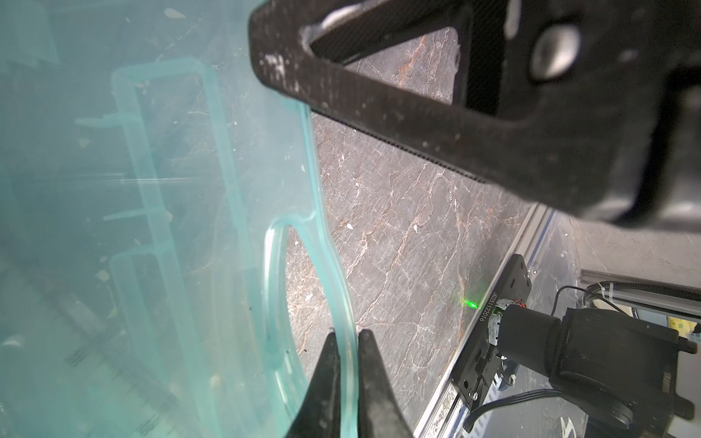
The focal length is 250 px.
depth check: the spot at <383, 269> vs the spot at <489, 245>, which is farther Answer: spot at <489, 245>
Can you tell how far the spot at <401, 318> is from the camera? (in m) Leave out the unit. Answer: 0.232
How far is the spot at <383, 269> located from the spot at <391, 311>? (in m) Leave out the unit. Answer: 0.039
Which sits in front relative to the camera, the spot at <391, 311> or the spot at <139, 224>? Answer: spot at <139, 224>
